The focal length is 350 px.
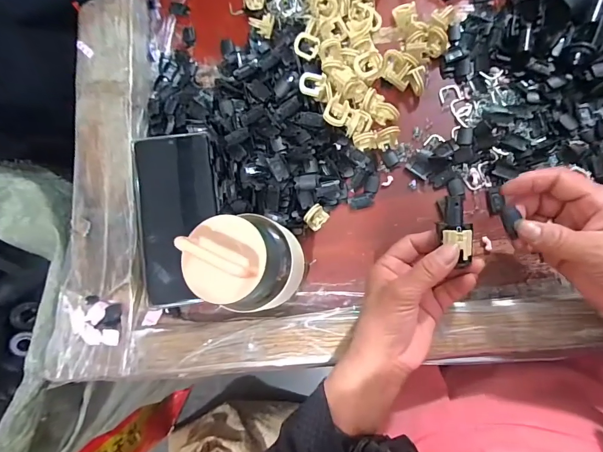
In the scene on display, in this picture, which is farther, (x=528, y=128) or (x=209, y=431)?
(x=209, y=431)

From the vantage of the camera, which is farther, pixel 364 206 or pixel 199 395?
pixel 199 395

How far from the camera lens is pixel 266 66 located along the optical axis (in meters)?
0.348

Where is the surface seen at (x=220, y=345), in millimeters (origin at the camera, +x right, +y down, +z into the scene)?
(-73, 109, 333)

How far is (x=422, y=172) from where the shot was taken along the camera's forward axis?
32.9 centimetres

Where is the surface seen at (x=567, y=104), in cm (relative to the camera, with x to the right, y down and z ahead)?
(23.3, -10.7, 29.0)

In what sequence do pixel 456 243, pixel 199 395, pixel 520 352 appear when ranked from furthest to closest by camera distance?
1. pixel 199 395
2. pixel 520 352
3. pixel 456 243

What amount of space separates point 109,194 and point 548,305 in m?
0.412

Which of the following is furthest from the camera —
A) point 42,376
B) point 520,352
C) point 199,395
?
point 199,395

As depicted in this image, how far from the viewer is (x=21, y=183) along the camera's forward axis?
1.328 feet

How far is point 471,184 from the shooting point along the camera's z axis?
1.040ft

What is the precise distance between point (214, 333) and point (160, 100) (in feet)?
0.805

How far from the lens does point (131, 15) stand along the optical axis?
38.7cm

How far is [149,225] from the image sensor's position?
0.357 meters

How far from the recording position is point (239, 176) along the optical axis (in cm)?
33.7

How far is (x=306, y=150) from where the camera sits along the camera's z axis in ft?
1.091

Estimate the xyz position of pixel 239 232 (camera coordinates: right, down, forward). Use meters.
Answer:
(-0.041, 0.004, 0.246)

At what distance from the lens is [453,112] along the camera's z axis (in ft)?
1.091

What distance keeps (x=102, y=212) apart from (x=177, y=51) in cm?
19.5

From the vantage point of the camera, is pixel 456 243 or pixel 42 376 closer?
pixel 456 243

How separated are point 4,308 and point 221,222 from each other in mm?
356

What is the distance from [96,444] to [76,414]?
39.9cm

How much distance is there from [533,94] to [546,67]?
0.080 feet
